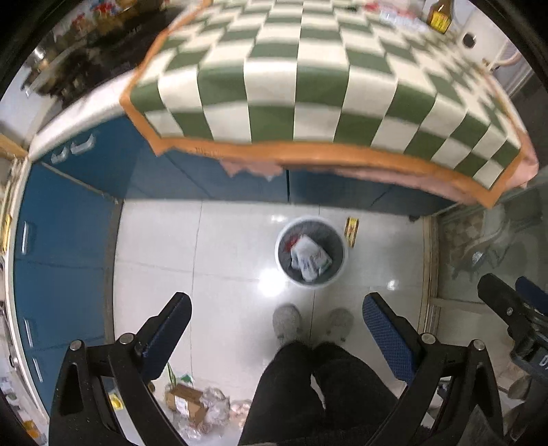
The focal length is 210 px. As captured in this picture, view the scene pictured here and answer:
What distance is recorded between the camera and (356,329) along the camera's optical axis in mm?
861

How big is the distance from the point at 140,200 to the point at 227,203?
543mm

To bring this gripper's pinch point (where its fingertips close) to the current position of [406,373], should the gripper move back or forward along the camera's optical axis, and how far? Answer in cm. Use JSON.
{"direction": "back", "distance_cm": 7.2}

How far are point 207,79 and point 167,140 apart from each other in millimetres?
195

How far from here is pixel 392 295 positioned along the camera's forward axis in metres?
0.88

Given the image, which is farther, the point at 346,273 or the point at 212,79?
the point at 346,273

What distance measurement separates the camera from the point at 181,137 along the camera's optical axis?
36.2 centimetres

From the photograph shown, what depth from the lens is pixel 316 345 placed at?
860 mm

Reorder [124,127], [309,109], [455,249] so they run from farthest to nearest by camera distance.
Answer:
[455,249]
[124,127]
[309,109]

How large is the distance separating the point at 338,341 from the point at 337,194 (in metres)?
0.64

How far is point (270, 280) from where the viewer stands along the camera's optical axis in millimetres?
931

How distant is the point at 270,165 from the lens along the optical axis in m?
0.41

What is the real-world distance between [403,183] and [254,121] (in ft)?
1.22

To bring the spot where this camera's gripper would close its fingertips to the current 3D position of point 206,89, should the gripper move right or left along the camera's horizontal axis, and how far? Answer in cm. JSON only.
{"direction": "left", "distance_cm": 10.3}

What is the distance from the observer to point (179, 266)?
38.11 inches

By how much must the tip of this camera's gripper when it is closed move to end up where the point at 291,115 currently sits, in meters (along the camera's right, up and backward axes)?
(0.026, 0.221, -0.165)

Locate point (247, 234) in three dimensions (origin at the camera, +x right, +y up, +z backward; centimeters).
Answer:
(-12.7, -0.5, -97.7)

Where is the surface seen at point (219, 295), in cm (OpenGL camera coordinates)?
(-26.2, -29.0, -93.1)

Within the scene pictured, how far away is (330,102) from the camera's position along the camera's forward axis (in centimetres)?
26.4

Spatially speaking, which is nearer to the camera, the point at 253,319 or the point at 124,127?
the point at 124,127

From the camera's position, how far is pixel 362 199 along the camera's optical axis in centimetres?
74.5

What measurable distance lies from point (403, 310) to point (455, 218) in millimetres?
529

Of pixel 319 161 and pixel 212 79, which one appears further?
pixel 319 161

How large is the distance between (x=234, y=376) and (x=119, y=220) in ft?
3.62

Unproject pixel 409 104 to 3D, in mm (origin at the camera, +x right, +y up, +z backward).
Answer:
(206, 198, -229)

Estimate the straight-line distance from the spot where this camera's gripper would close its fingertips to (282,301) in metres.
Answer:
0.83

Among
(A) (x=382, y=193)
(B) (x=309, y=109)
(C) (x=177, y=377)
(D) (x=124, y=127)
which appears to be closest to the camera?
(B) (x=309, y=109)
